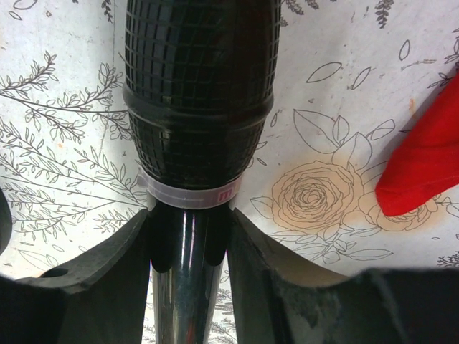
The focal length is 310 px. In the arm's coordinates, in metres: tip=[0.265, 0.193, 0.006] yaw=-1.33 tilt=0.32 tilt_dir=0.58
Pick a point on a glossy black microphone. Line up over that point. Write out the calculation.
Glossy black microphone: pixel (201, 43)
Spot straight below the gripper: (189, 213)
Error right in the image ≈ 0.008 m
Error up in the image ≈ 0.082 m
Image right, in the arm's axes = (cos(yaw), sin(yaw)) = (cos(-1.33), sin(-1.33)) = (0.238, -0.971)
Image up, in the arm's axes = (-sin(yaw), cos(yaw)) = (0.971, 0.238)
Move = error right × image right + error up × image up = 0.008 × (0.238, -0.971) + 0.082 × (0.971, 0.238) = (0.082, 0.012) m
Goal = tip + move = (0.265, 0.193) + (0.082, 0.012) = (0.347, 0.205) m
Length of the move = √(0.082² + 0.012²) = 0.083 m
Lined up before the move (within 0.02 m)? 0.083 ≥ 0.02, so no
